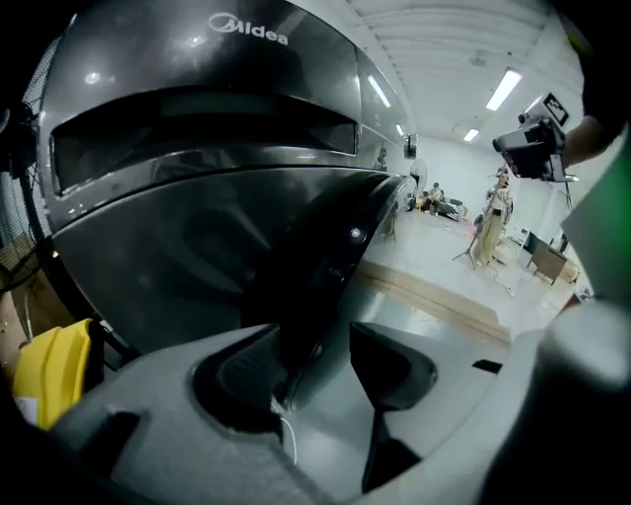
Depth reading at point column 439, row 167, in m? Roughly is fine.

~3.5 m

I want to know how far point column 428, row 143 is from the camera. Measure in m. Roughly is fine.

~3.5 m

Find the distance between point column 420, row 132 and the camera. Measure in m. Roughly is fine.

~3.5 m

